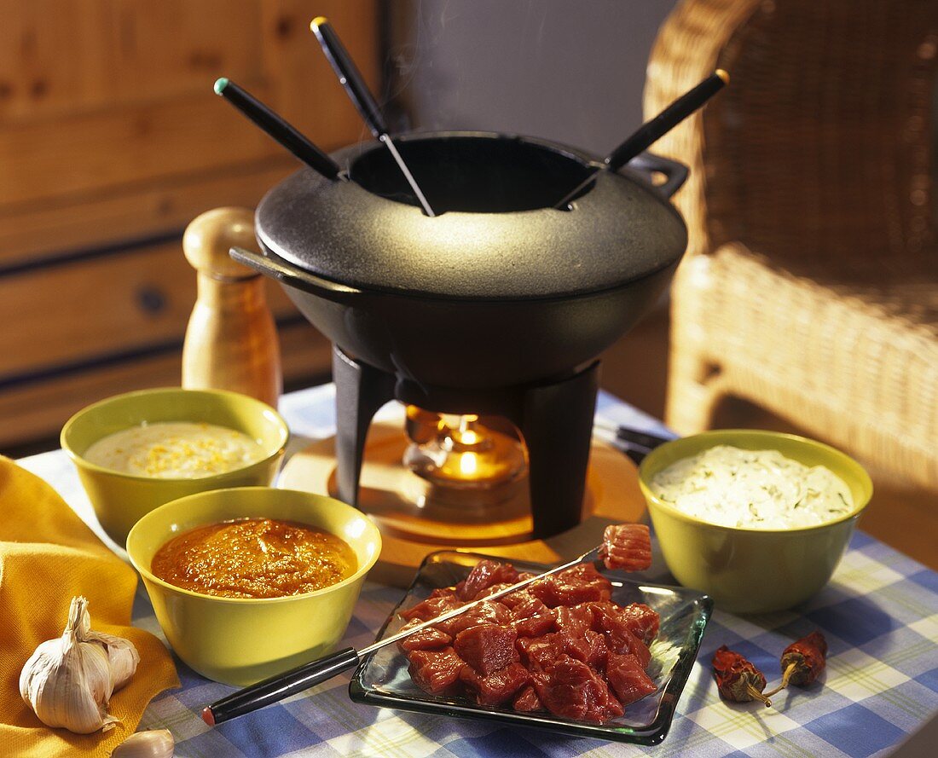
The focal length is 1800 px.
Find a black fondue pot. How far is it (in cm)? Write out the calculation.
Position in the image: (472, 256)
Endpoints: (236, 256), (683, 252)
Size in the image = sqrt((683 - 236)^2 + (256 - 252)^2) = 447 px
Physical size ≈ 23.0 cm
Distance from the camera = focal length * physical size / size in the image = 1800 * 23.0 / 447 = 92.6 cm
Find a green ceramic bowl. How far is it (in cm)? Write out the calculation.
Position in the image: (252, 620)
Endpoints: (151, 599), (376, 560)
Size in the image = sqrt((376 - 151)^2 + (599 - 560)^2) = 228 px
Physical size ≈ 10.9 cm
Distance from the camera = focal length * physical size / size in the image = 1800 * 10.9 / 228 = 86.1 cm
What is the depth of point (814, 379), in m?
1.417
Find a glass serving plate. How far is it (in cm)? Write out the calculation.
Position in the image: (636, 717)
Endpoints: (366, 657), (695, 657)
Size in the image = 695 - 366 = 329 px
Physical size ≈ 15.5 cm
Distance from the camera = focal length * physical size / size in the image = 1800 * 15.5 / 329 = 84.8 cm
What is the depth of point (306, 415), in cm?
117.9
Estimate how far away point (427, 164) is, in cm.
105.0
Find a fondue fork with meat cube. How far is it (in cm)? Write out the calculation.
Position in the image: (344, 660)
Endpoints: (202, 716), (648, 535)
Size in the image = sqrt((648 - 202)^2 + (716 - 535)^2) = 481 px
Physical size ≈ 22.5 cm
Distance from the camera = focal length * physical size / size in the image = 1800 * 22.5 / 481 = 84.2 cm
